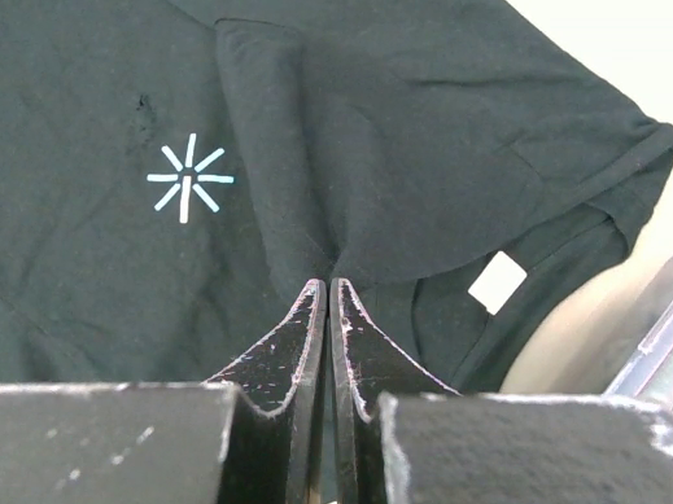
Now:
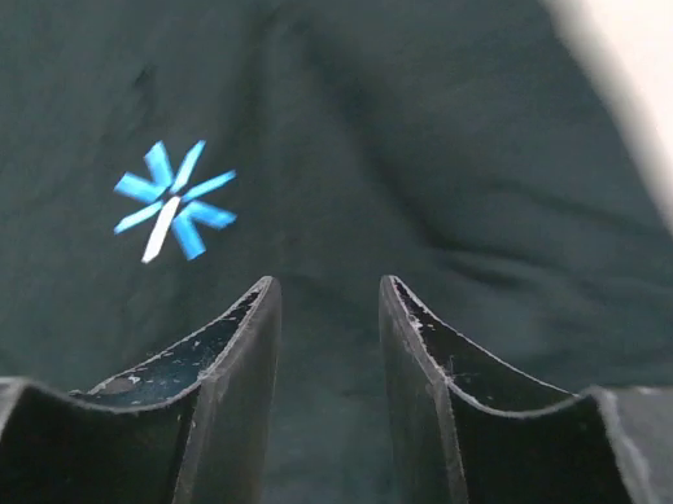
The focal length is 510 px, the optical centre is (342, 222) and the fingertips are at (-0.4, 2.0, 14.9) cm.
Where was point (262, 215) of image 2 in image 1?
[250, 173]
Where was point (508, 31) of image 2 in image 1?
out of view
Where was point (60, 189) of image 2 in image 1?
[108, 196]
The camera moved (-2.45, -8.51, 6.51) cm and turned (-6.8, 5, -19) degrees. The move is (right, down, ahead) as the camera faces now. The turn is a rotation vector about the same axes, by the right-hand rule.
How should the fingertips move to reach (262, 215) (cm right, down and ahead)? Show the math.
Match in image 1: (250, 173)
Lens distortion: small
With the camera's turn undone = (250, 173) rotated by (6.8, -5, 19) degrees = (234, 74)
Disparity in y = 74 - 215 = -141 px
Pixels from centre = 74 - 222 = -148 px
Depth = (focal length * move down - pixels from centre * move ahead) / disparity = (510 * (-8.51) - (-148) * 6.51) / (-141) = (-4340.1 - (-963.48)) / (-141) = -3376.62 / (-141) = 23.9 cm
Right of the camera = (x - centre x) * depth / focal length = (262 - 342) * 23.9 / 510 = -3.7 cm
Down from the camera = (y - centre y) * depth / focal length = (215 - 222) * 23.9 / 510 = -0.3 cm
Offset = (right, down, depth) - fingertips = (-3.7, -0.3, 23.9) - (-0.4, 2.0, 14.9) = (-3.3, -2.3, 9.0) cm
Between the fingers? no
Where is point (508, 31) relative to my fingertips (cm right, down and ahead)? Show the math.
Match in image 1: out of view, so can't triangulate
Depth by eye: about 24.1 cm
Right of the camera: about 8.0 cm
Down from the camera: about -9.1 cm
Offset = (right, down, depth) - fingertips = (8.0, -9.1, 24.1) - (-0.4, 2.0, 14.9) = (8.4, -11.1, 9.2) cm
Between the fingers? no
